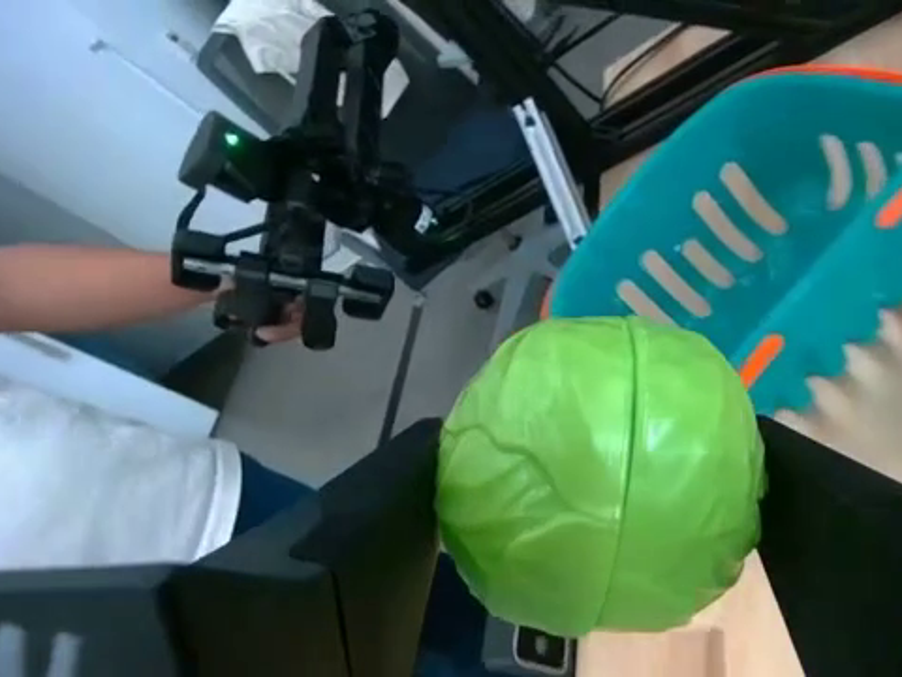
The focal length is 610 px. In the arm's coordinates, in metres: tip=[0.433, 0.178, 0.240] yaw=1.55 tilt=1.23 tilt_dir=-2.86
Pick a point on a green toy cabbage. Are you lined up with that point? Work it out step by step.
Green toy cabbage: pixel (600, 469)
Spot straight below the gripper: (599, 443)
Error right in the image ≈ 0.011 m
Error up in the image ≈ -0.019 m
Image right, in the arm's axes = (cos(yaw), sin(yaw)) = (cos(1.55), sin(1.55)) = (0.021, 1.000)
Image up, in the arm's axes = (-sin(yaw), cos(yaw)) = (-1.000, 0.021)
Move = error right × image right + error up × image up = 0.011 × (0.021, 1.000) + (-0.019) × (-1.000, 0.021) = (0.019, 0.011) m
Goal = tip + move = (0.433, 0.178) + (0.019, 0.011) = (0.452, 0.189) m
Length of the move = √(0.019² + 0.011²) = 0.022 m
Lined up (within 0.02 m)? 0.022 ≥ 0.02, so no
